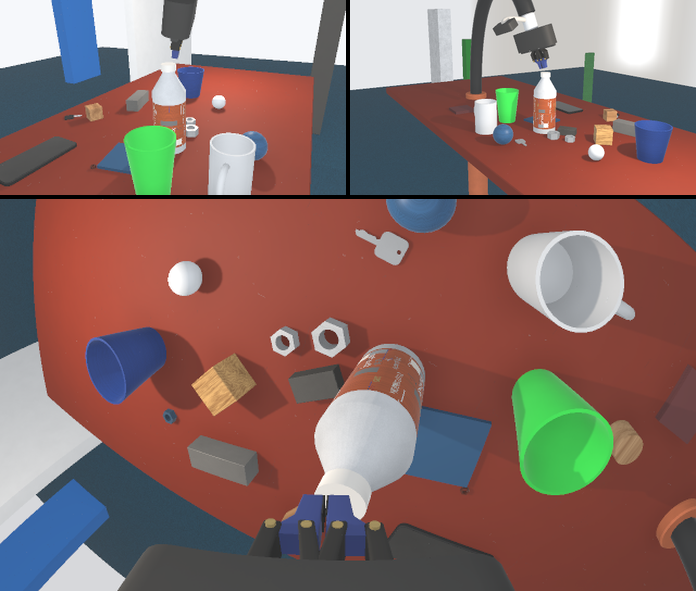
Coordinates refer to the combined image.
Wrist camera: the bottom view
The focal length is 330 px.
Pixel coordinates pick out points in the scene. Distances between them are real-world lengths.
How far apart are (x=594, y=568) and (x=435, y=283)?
19.61 inches

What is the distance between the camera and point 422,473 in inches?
14.44

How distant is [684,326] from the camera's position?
21.3 centimetres

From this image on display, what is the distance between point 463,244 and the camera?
0.259 metres

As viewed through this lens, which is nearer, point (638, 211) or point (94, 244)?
point (638, 211)

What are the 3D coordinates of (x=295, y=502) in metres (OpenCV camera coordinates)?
(-0.076, 0.154, 0.454)

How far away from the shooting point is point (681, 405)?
236mm

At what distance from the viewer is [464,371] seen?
1.016 ft

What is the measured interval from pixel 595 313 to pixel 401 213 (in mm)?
160

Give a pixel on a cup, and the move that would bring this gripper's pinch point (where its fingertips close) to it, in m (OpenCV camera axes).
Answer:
(562, 440), offset (0.209, -0.012, 0.105)

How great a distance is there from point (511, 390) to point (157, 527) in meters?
2.650

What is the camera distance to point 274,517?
0.484 metres

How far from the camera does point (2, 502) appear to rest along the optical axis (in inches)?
22.44

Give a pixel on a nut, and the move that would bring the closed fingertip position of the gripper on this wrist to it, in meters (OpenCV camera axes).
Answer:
[324, 343], offset (-0.013, -0.105, 0.174)

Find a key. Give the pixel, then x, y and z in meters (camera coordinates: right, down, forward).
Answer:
(386, 246), at (0.035, -0.133, 0.276)

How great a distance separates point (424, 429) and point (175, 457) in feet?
1.327

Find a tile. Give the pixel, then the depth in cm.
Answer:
(448, 446), 34.3 cm

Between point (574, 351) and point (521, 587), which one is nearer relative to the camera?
point (574, 351)

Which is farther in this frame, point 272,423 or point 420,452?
point 272,423

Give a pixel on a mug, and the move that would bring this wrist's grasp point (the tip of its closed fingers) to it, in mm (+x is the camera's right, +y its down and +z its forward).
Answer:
[569, 279], offset (210, -158, 84)

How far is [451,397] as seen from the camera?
1.066ft

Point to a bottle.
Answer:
(371, 426)

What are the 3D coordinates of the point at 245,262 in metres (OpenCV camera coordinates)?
(-0.109, -0.140, 0.320)
